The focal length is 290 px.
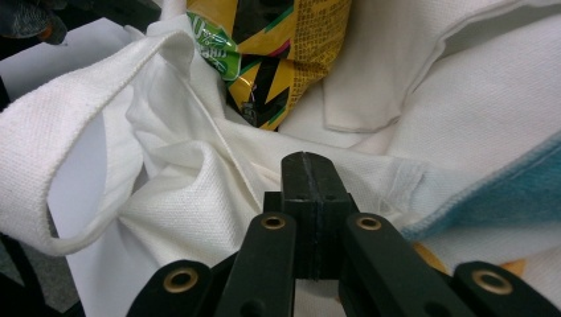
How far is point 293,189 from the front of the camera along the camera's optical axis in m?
0.09

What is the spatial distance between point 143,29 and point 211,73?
0.289ft

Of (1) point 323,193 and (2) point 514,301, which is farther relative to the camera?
(1) point 323,193

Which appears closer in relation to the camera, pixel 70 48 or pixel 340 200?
pixel 340 200

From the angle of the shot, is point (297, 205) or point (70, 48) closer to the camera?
point (297, 205)

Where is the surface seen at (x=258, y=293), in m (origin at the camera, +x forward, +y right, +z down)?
(0.051, -0.004, 0.024)

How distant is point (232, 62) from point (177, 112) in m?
0.04

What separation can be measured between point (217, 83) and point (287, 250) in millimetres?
134

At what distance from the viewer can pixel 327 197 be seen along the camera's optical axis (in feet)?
0.27

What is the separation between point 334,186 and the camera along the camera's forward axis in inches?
3.43

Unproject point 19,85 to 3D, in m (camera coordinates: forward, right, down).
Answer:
(0.234, -0.213, -0.061)

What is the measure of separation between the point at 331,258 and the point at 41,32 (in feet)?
0.74

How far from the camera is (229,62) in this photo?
0.528 ft

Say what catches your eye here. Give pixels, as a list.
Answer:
- fabric (199, 192)
- teal-edged cloth (516, 184)
- snack bag (291, 53)

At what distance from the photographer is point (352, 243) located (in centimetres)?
6.7

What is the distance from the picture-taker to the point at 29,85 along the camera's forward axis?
0.23 meters

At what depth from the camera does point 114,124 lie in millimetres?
199

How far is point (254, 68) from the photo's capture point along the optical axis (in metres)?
0.16
